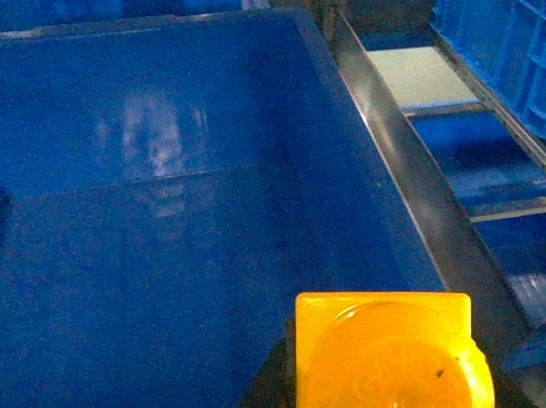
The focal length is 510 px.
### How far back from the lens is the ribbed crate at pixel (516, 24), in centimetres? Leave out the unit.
63.0

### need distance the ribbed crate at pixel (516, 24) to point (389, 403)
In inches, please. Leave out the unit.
27.1

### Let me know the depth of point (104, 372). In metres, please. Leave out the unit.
0.404

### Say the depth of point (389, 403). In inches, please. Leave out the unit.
2.4

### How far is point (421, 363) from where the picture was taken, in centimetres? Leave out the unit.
6.3

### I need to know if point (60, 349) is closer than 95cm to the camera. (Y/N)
Y

